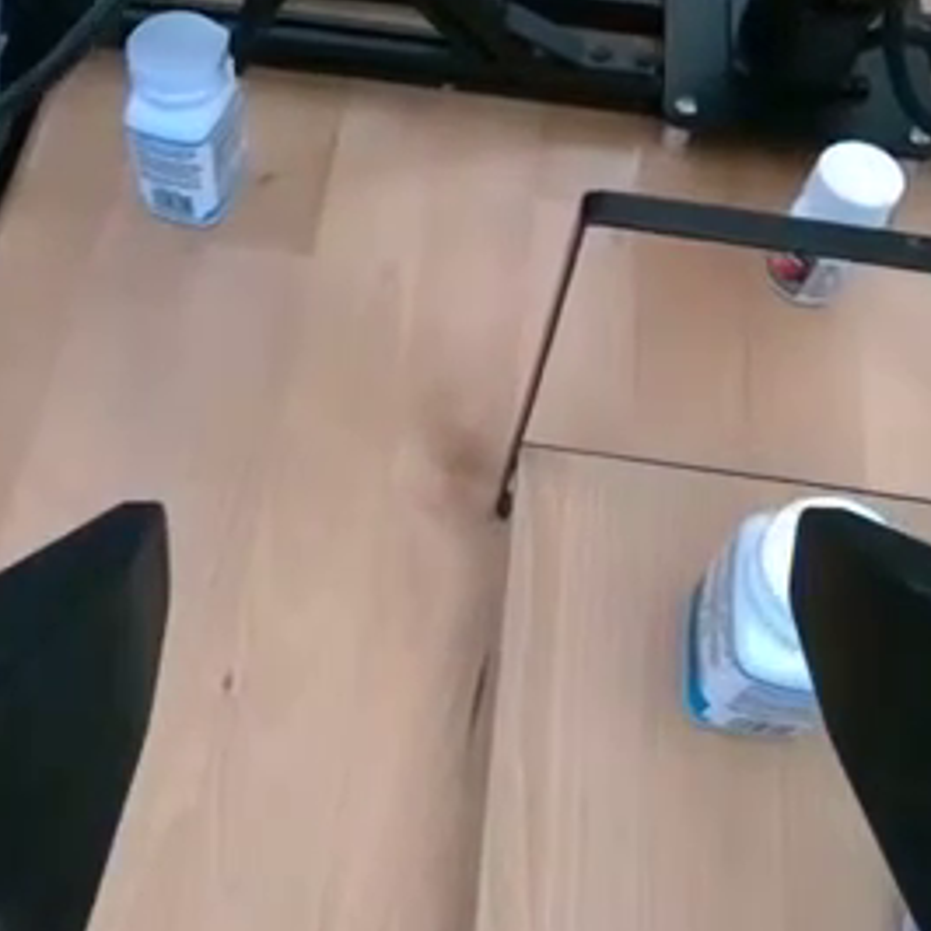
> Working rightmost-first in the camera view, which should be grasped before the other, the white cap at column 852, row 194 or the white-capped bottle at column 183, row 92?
the white cap
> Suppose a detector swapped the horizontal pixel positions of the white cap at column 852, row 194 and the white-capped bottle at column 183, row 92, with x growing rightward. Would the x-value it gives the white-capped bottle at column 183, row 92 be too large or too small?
too large
